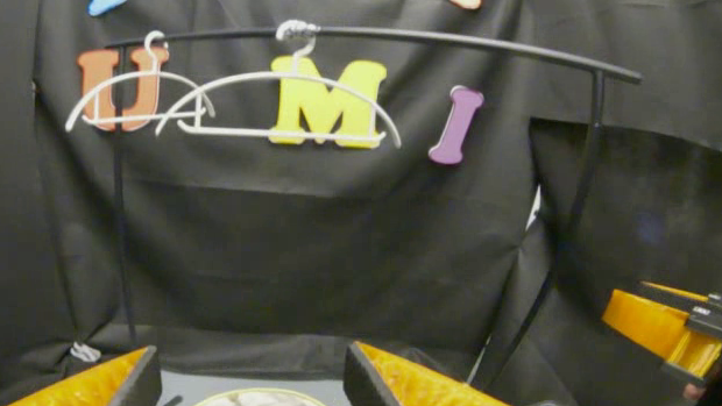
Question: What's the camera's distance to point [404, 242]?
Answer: 124 cm

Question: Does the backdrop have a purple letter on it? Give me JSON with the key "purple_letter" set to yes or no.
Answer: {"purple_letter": "yes"}

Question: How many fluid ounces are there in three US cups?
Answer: Three US cups hold 24 US fluid ounces.

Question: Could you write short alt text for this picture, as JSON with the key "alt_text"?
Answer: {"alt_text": "Empty white hangers on a black clothes rail in front of a dark cloth backdrop decorated with colourful letters, with orange gripper fingers at the bottom."}

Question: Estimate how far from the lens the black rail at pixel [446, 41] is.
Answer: 42 cm

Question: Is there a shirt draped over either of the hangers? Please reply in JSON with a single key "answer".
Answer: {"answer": "no"}

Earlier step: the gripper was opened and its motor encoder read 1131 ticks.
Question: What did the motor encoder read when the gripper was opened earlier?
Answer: 1131 ticks

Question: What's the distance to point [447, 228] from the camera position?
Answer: 122 cm

